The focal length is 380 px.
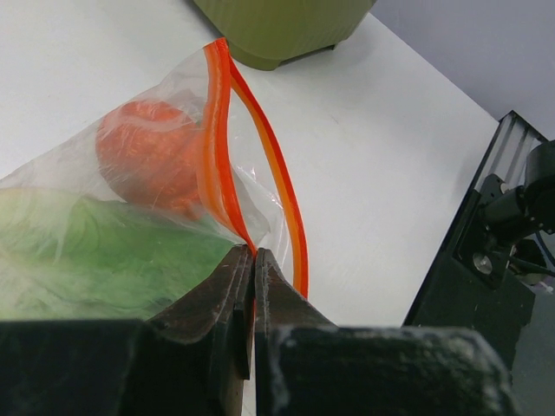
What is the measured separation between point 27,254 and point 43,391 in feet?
0.966

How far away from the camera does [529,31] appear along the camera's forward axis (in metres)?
0.630

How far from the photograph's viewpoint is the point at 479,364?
3.2cm

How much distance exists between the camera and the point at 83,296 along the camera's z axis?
10.18 inches

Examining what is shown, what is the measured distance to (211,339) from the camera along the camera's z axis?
64 millimetres

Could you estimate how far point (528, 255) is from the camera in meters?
0.533

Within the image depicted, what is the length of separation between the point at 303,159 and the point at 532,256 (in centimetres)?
36.0

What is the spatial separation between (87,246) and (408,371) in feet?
0.906

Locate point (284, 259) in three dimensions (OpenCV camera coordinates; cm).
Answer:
(0.6, 5.1, 37.6)

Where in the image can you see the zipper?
(283, 181)

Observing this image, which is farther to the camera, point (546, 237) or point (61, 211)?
point (546, 237)

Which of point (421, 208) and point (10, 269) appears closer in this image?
point (10, 269)

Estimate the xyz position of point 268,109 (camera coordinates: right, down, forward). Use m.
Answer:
(-0.012, -0.125, 0.479)

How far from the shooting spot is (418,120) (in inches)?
23.45

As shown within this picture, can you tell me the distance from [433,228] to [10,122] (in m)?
0.488

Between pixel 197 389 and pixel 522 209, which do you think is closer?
pixel 197 389

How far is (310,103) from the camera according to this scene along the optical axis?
1.695ft

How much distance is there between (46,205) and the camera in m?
0.285
